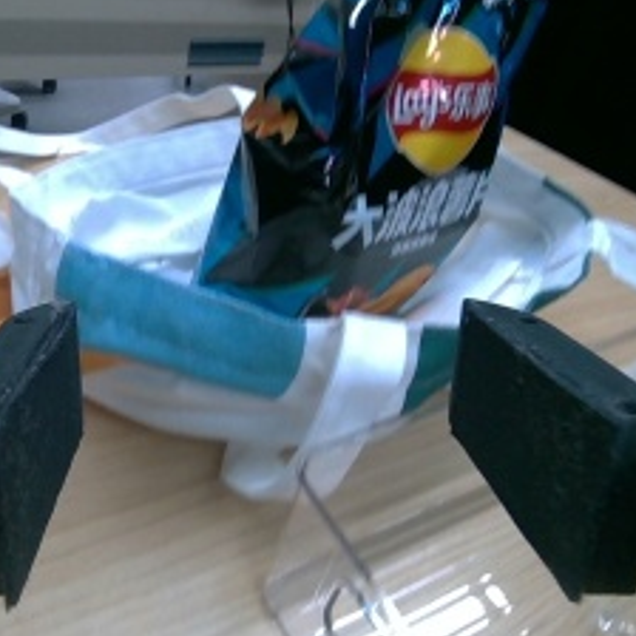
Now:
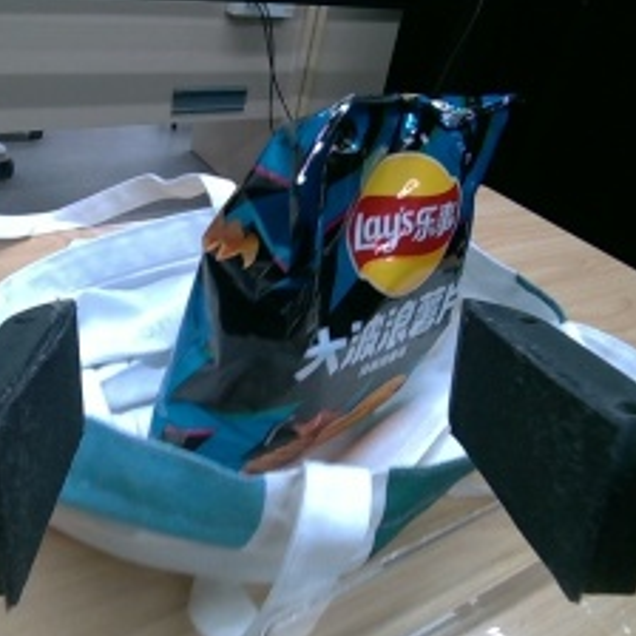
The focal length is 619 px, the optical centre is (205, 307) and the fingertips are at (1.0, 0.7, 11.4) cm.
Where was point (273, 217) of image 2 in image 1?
[314, 89]
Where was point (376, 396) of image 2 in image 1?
[405, 283]
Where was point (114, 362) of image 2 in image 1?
[145, 261]
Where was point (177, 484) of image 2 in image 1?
[220, 329]
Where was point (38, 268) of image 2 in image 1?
[71, 166]
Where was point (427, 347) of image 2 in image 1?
[454, 243]
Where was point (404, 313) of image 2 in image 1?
[437, 194]
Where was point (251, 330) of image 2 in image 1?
[288, 204]
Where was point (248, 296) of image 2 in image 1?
[287, 168]
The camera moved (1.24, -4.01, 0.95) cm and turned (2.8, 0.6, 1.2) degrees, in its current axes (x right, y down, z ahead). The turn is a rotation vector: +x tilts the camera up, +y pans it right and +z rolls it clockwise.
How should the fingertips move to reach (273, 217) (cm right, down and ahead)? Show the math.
In image 1: (314, 89)
Lens distortion: small
With the camera's turn undone = (314, 89) rotated by (-2.8, -0.6, -1.2) degrees = (301, 121)
Parallax in y = 121 − 217 = -96 px
Pixels from centre = 121 − 307 = -186 px
Depth = (focal length × move down − pixels from centre × move ahead) ÷ parallax = (619 × (-4.01) − (-186) × 0.95) ÷ (-96) = (-2482.19 − (-176.7)) ÷ (-96) = -2305.49 ÷ (-96) = 24.0 cm
Right of the camera = (x − centre x) × depth ÷ focal length = (273 − 205) × 24.0 ÷ 619 = 2.6 cm
Down from the camera = (y − centre y) × depth ÷ focal length = (217 − 307) × 24.0 ÷ 619 = -3.5 cm
From the fingertips = (right, down, depth) − fingertips = (2.6, -3.5, 24.0) − (1.0, 0.7, 11.4) = (1.6, -4.2, 12.6) cm
Is that point where the fingertips would close? no
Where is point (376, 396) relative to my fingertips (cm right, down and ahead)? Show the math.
In image 1: (405, 283)
Lens distortion: small
With the camera's turn undone = (405, 283) rotated by (-2.8, -0.6, -1.2) degrees = (397, 309)
Parallax in y = 309 − 396 = -87 px
Pixels from centre = 309 − 307 = 2 px
Depth = (focal length × move down − pixels from centre × move ahead) ÷ parallax = (619 × (-4.01) − 2 × 0.95) ÷ (-87) = (-2482.19 − 1.9) ÷ (-87) = -2484.09 ÷ (-87) = 28.6 cm
Right of the camera = (x − centre x) × depth ÷ focal length = (376 − 205) × 28.6 ÷ 619 = 7.9 cm
Down from the camera = (y − centre y) × depth ÷ focal length = (396 − 307) × 28.6 ÷ 619 = 4.1 cm
From the fingertips = (right, down, depth) − fingertips = (7.9, 4.1, 28.6) − (1.0, 0.7, 11.4) = (6.9, 3.4, 17.2) cm
Is that point where the fingertips would close? no
